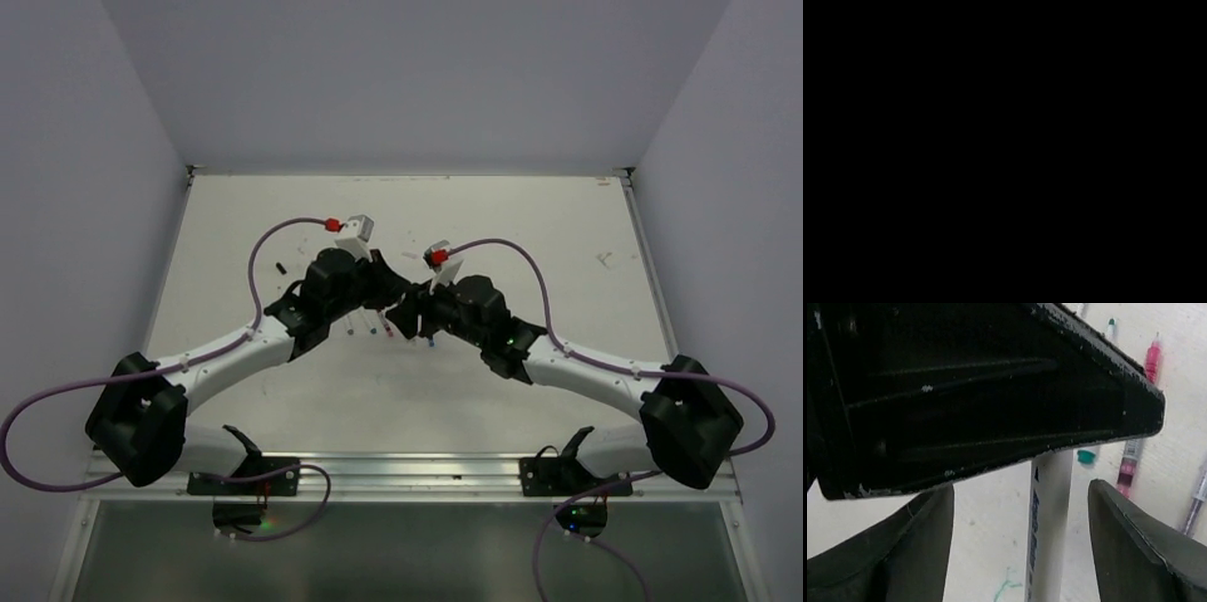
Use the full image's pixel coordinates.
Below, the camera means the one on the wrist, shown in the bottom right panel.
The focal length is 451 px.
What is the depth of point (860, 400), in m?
0.10
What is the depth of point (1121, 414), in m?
0.12
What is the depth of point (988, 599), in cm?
30.2
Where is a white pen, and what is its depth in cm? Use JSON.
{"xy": [1042, 561], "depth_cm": 14.5}
